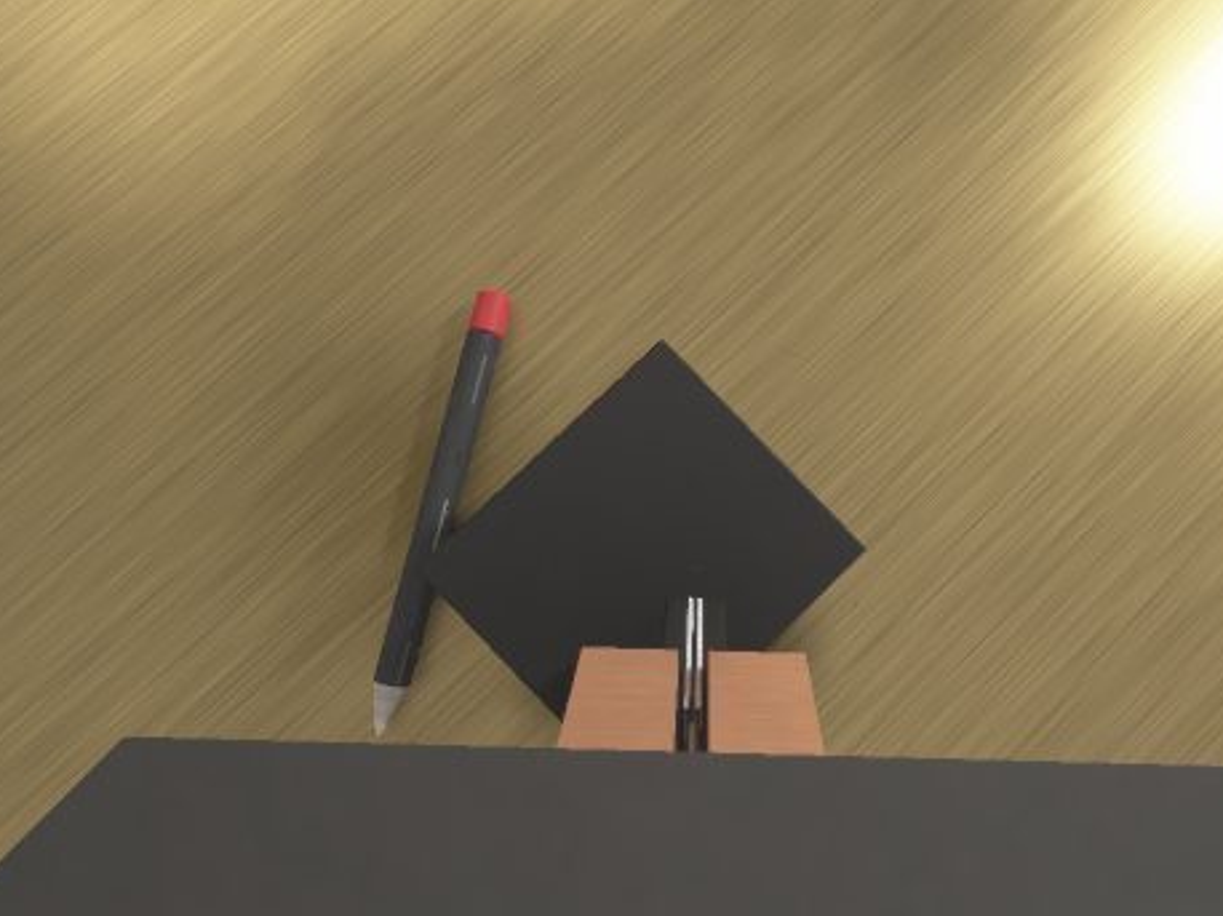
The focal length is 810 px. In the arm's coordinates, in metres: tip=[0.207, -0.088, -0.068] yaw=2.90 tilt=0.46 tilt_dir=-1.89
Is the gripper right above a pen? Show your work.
Pen: pixel (439, 498)
Where the gripper would land: (692, 621)
Offset right in the picture ≈ -0.062 m
Offset up in the picture ≈ 0.024 m
Picture right, in the arm's axes = (cos(yaw), sin(yaw)) = (cos(2.90), sin(2.90)) = (-0.971, 0.239)
Picture up, in the arm's axes = (-sin(yaw), cos(yaw)) = (-0.239, -0.971)
Move = offset right × picture right + offset up × picture up = -0.062 × (-0.971, 0.239) + 0.024 × (-0.239, -0.971) = (0.054, -0.038) m
Target = tip + move = (0.207, -0.088) + (0.054, -0.038) = (0.261, -0.126) m
Distance to move = √(0.054² + (-0.038)²) = 0.066 m
Lined up (within 0.02 m)? 0.066 ≥ 0.02, so no
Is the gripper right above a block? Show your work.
Block: pixel (639, 535)
Where the gripper would land: (692, 621)
Offset right in the picture ≈ -0.010 m
Offset up in the picture ≈ 0.016 m
Picture right, in the arm's axes = (cos(yaw), sin(yaw)) = (cos(2.90), sin(2.90)) = (-0.971, 0.239)
Picture up, in the arm's axes = (-sin(yaw), cos(yaw)) = (-0.239, -0.971)
Move = offset right × picture right + offset up × picture up = -0.010 × (-0.971, 0.239) + 0.016 × (-0.239, -0.971) = (0.006, -0.018) m
Target = tip + move = (0.207, -0.088) + (0.006, -0.018) = (0.213, -0.106) m
Distance to move = √(0.006² + (-0.018)²) = 0.019 m
Lined up (within 0.02 m)? 0.019 < 0.02, so yes
